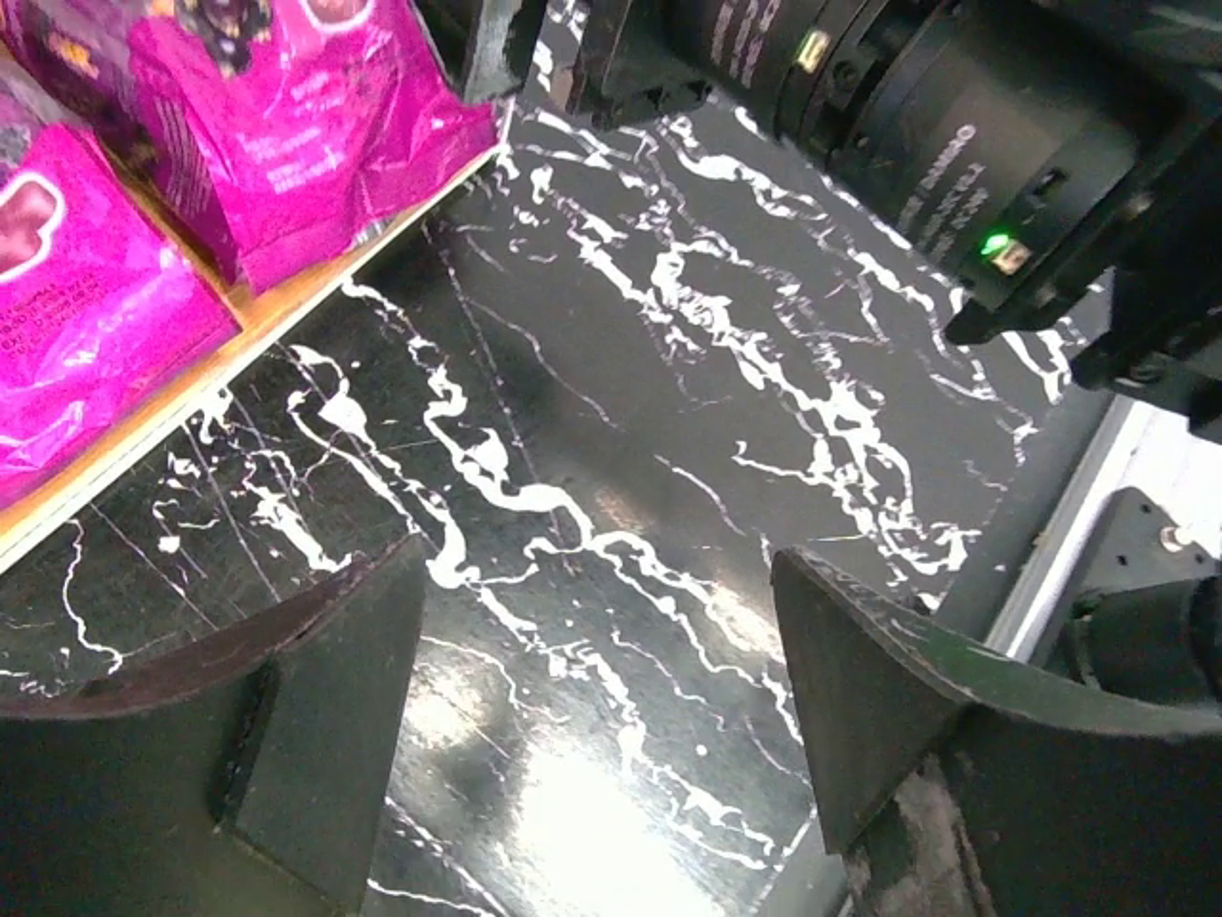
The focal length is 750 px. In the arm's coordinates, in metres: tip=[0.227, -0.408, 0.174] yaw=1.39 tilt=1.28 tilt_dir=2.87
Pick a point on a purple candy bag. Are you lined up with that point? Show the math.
Purple candy bag: pixel (291, 123)
Spot straight below the gripper: (489, 666)
Gap right in the picture ≈ -0.095 m
Gap up in the picture ≈ 0.168 m
Picture right, in the arm's axes = (cos(yaw), sin(yaw)) = (cos(1.39), sin(1.39)) = (0.180, 0.984)
Picture up, in the arm's axes = (-sin(yaw), cos(yaw)) = (-0.984, 0.180)
Move = gap right × picture right + gap up × picture up = -0.095 × (0.180, 0.984) + 0.168 × (-0.984, 0.180) = (-0.182, -0.063) m
Goal = tip + move = (0.227, -0.408) + (-0.182, -0.063) = (0.045, -0.471) m
Distance to move = √((-0.182)² + (-0.063)²) = 0.193 m
Lined up (within 0.02 m)? 0.193 ≥ 0.02, so no
